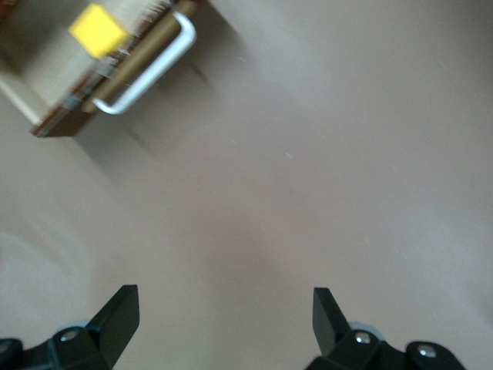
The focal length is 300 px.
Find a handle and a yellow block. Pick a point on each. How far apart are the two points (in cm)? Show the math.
Handle: pixel (186, 38), depth ≈ 39.1 cm
Yellow block: pixel (96, 30), depth ≈ 37.7 cm
Difference across the image ≈ 11.2 cm
Depth difference = 39.1 - 37.7 = 1.4 cm
Straight-line distance = √(difference across the image² + depth difference²) = √(11.2² + 1.4²) = 11.3 cm
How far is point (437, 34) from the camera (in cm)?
49.6
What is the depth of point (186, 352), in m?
0.629
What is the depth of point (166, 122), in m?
0.556
